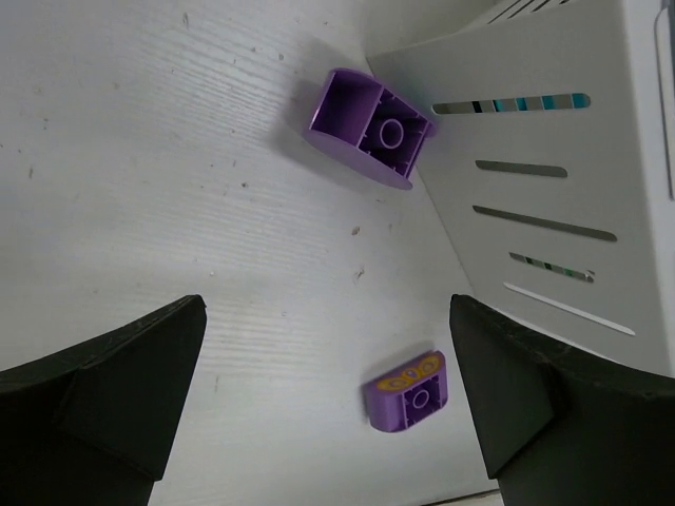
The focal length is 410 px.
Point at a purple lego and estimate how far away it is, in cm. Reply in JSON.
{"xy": [364, 125], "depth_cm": 17.8}
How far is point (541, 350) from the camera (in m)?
0.09
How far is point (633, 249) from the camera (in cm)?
16.6
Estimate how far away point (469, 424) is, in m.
0.34
